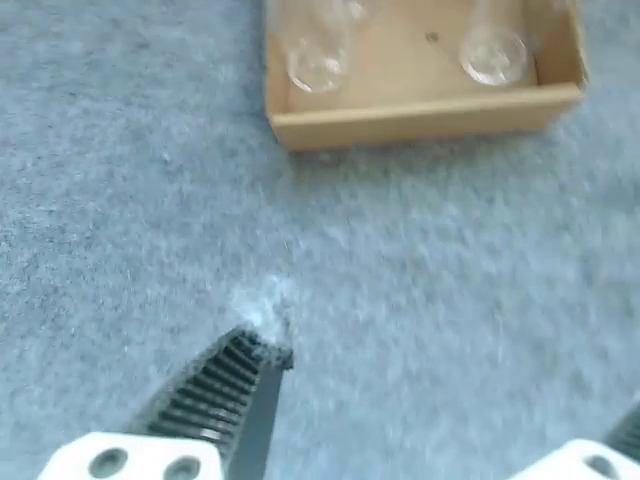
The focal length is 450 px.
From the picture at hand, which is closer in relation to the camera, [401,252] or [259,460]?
[259,460]

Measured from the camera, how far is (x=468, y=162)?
0.816 feet

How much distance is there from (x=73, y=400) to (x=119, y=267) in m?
0.079

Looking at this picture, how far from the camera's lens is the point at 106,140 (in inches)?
11.29

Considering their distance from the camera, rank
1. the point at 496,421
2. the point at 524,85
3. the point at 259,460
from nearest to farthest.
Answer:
the point at 259,460 → the point at 496,421 → the point at 524,85

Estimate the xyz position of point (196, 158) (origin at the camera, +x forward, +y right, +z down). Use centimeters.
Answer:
(27.5, -7.5, -4.9)

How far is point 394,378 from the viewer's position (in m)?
0.235

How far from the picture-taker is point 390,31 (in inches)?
10.55

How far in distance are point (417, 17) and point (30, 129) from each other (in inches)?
10.08

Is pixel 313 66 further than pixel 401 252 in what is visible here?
Yes

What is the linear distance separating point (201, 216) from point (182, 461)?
0.205 meters

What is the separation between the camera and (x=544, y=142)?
9.60 inches

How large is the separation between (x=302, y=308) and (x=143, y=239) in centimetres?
10.5

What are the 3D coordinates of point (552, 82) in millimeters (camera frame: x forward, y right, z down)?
(239, 123, -83)

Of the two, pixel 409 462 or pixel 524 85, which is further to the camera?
pixel 524 85

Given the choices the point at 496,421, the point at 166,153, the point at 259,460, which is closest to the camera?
the point at 259,460

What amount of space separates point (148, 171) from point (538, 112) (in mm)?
221

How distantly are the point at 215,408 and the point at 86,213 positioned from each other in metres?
0.230

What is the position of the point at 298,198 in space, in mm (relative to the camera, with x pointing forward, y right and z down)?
(260, -12, -23)

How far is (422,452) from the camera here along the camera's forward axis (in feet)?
0.743

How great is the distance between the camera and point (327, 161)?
262 millimetres

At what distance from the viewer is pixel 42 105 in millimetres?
299

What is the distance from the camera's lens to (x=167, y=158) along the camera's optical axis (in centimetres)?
27.8
